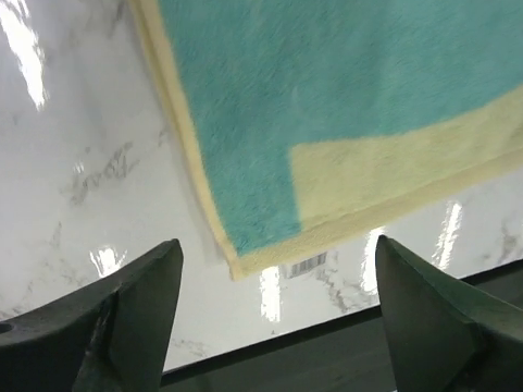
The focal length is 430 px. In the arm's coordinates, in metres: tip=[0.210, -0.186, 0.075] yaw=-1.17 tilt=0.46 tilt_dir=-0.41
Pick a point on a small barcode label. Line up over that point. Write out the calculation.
Small barcode label: at (308, 263)
Going straight down, the gripper lands at: (231, 165)
Error right in the image ≈ 0.046 m
Error up in the image ≈ -0.084 m
Image right, in the arm's axes = (cos(yaw), sin(yaw)) = (cos(-1.17), sin(-1.17)) = (0.390, -0.921)
Image up, in the arm's axes = (-sin(yaw), cos(yaw)) = (0.921, 0.390)
Move = error right × image right + error up × image up = 0.046 × (0.390, -0.921) + (-0.084) × (0.921, 0.390) = (-0.059, -0.075) m
Target = tip + move = (0.210, -0.186) + (-0.059, -0.075) = (0.151, -0.261) m
Length of the move = √((-0.059)² + (-0.075)²) = 0.095 m
Lined up before the move (within 0.02 m)? 0.095 ≥ 0.02, so no
